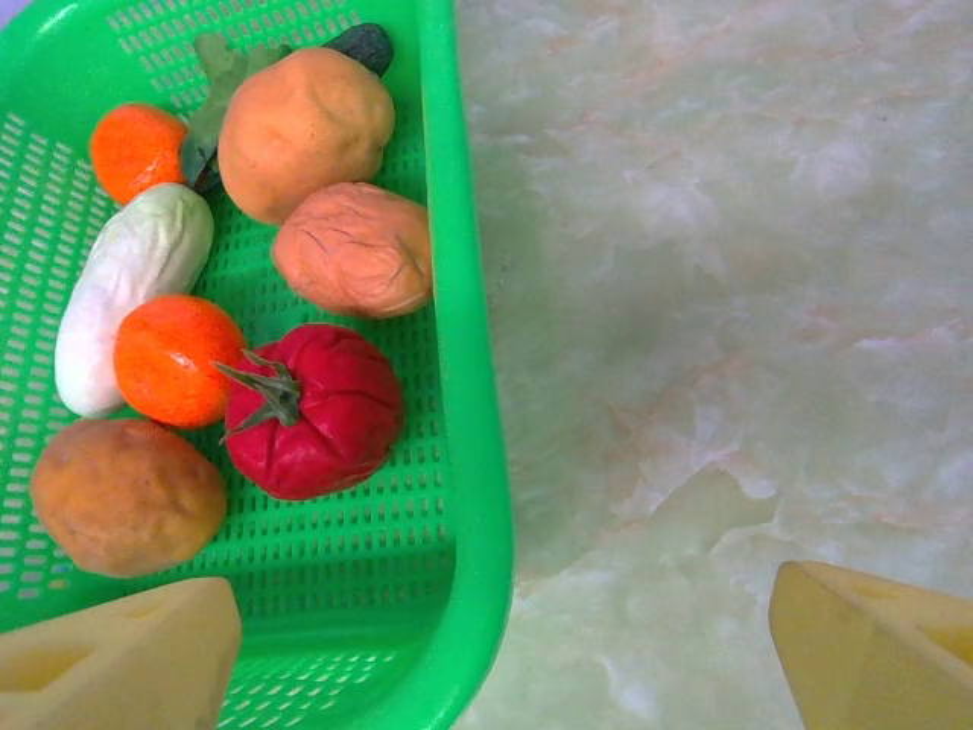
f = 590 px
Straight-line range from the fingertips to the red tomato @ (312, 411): 146 mm.
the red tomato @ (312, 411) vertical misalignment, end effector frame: Down by 36 mm.
